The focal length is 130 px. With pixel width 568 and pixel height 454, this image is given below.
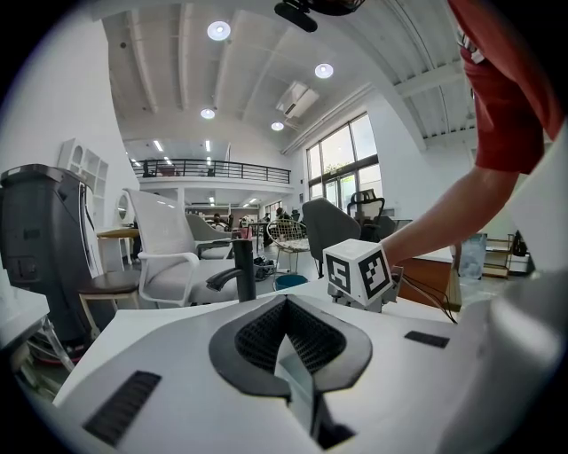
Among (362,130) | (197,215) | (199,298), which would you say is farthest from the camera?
(362,130)

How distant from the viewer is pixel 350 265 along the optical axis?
6.05 inches

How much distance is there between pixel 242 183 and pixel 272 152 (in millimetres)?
1913

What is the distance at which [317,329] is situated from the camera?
6.9 cm

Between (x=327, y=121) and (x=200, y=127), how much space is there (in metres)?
4.417

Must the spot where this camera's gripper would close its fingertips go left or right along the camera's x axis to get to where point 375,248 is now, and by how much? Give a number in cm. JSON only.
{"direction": "right", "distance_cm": 11.5}

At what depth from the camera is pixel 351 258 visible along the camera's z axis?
0.152m

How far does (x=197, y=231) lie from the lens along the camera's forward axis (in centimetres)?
88.8

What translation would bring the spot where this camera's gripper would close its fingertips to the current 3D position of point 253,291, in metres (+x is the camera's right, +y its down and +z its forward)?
(-0.069, 0.073, 0.149)

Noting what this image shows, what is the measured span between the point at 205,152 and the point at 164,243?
5295mm

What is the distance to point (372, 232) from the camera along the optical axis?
109.5 cm

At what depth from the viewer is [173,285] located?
427 mm

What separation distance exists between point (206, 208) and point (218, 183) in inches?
50.18

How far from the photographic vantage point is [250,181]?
16.399ft

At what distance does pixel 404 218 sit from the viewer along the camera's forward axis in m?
2.355

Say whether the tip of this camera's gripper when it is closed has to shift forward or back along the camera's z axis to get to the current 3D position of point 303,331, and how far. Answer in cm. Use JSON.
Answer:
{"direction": "back", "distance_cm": 2.9}

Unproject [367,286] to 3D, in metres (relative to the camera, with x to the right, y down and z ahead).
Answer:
(0.104, 0.071, 0.144)

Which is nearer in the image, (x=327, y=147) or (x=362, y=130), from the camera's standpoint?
(x=362, y=130)

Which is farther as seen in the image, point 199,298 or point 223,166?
point 223,166

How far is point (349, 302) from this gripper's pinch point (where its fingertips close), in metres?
0.137

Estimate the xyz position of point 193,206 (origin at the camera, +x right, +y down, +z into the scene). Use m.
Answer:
(-3.612, -0.941, 4.774)

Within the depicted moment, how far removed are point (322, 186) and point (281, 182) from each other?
6.031 feet

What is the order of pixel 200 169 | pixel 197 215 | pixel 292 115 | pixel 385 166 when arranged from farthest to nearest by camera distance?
pixel 200 169
pixel 292 115
pixel 385 166
pixel 197 215

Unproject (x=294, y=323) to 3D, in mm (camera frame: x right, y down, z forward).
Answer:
(8, 71, 90)

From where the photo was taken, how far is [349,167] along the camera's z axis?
369.2cm

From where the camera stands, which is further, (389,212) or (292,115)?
(292,115)

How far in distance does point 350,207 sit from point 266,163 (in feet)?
15.094
